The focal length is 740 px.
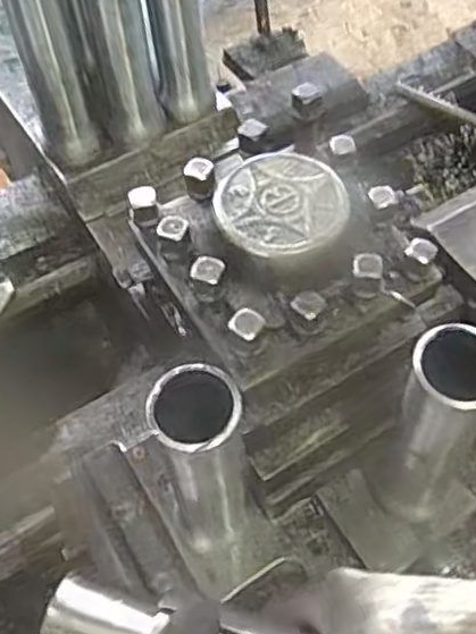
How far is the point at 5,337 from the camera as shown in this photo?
745 millimetres

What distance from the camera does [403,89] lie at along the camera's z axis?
2.723 ft

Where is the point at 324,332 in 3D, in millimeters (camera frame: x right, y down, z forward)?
(52, 9, 450)

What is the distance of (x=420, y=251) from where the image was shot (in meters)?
0.458

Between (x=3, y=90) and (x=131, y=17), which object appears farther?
(x=3, y=90)

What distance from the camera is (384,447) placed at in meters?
0.552

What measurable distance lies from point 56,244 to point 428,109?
0.437 metres

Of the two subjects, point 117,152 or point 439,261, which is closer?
point 439,261

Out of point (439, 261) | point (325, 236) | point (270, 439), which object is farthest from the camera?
point (439, 261)

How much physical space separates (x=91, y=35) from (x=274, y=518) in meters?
0.411

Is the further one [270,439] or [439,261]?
[439,261]

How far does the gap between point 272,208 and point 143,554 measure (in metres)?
0.285

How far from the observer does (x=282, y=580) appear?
54.5 centimetres

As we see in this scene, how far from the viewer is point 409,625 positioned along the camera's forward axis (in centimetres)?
37.0

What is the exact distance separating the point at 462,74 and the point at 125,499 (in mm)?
619

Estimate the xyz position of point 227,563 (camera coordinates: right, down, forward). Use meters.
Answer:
(-0.007, 0.177, 0.551)

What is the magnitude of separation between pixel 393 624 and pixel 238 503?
0.204 meters

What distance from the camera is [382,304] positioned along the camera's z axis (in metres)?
0.464

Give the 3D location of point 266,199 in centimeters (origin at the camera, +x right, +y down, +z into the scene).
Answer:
(1.7, -7.2, 45.0)

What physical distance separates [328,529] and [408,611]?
180mm

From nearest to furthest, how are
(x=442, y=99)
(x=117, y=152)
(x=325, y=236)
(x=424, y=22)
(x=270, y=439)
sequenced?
(x=325, y=236)
(x=270, y=439)
(x=117, y=152)
(x=442, y=99)
(x=424, y=22)

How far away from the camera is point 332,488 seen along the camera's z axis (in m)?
0.561

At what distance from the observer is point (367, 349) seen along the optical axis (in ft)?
1.692
